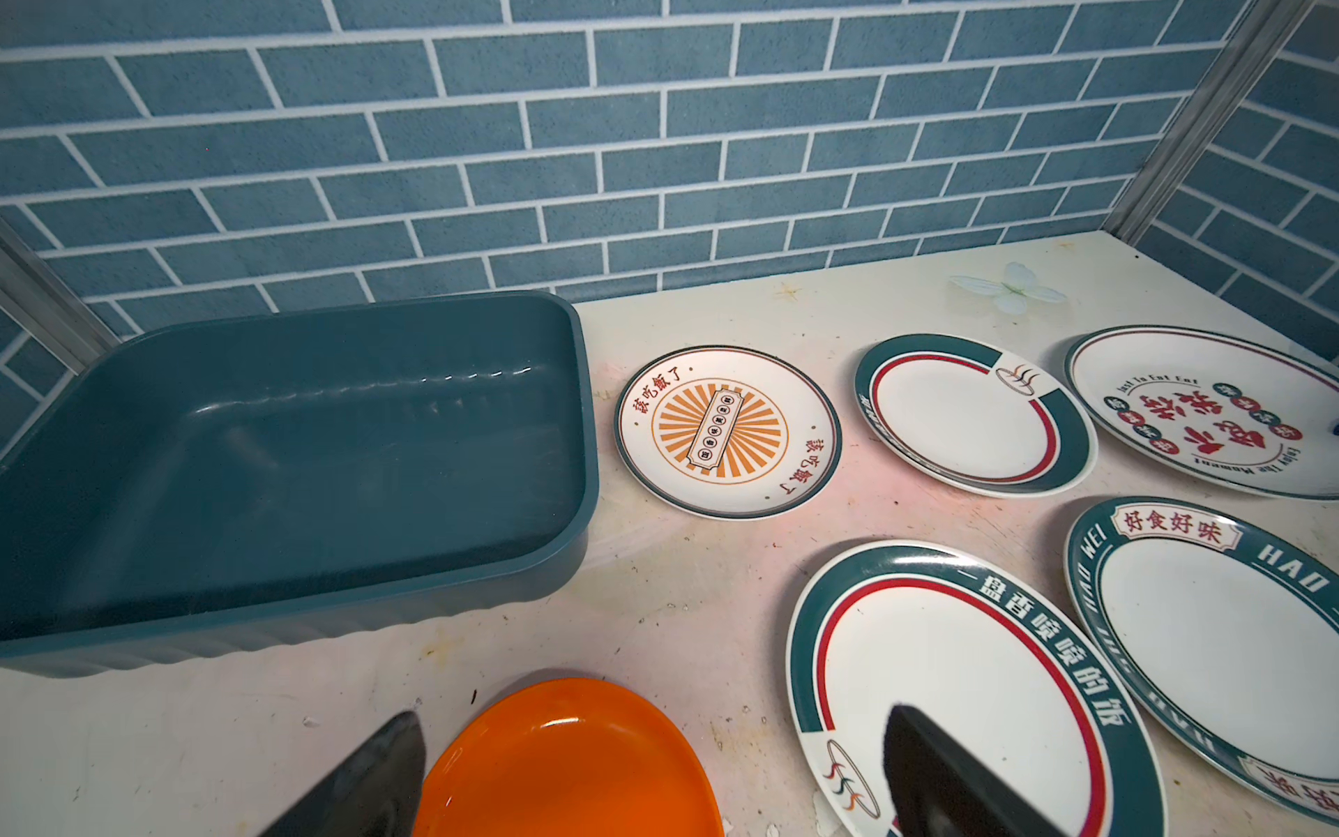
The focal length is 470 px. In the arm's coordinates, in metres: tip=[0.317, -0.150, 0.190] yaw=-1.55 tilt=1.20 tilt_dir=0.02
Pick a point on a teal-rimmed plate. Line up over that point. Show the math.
Teal-rimmed plate: at (942, 652)
Spot straight below the gripper: (639, 836)
Error right in the image ~ 0.184 m
Error up in the image ~ 0.082 m
Image right, in the arm's axes = (cos(yaw), sin(yaw)) = (cos(-1.55), sin(-1.55)) = (0.021, -1.000)
Image up, in the arm's axes = (-sin(yaw), cos(yaw)) = (1.000, 0.021)
Move = error right * image right + error up * image up = 0.184 * (0.021, -1.000) + 0.082 * (1.000, 0.021) = (0.086, -0.182) m
New position = tip + move = (0.317, -0.150) + (0.086, -0.182) = (0.403, -0.332) m
Length of the move = sqrt(0.086**2 + (-0.182)**2) = 0.201 m
Lined up to begin with (within 0.02 m)? 0.201 >= 0.02, so no
